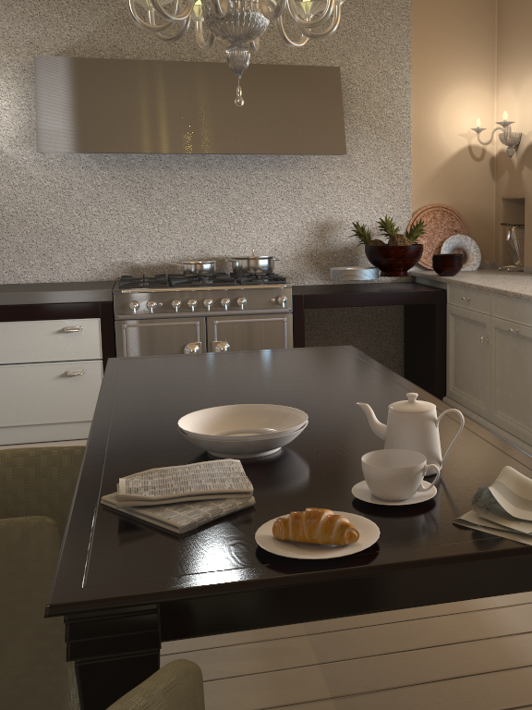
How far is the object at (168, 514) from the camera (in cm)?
144.8
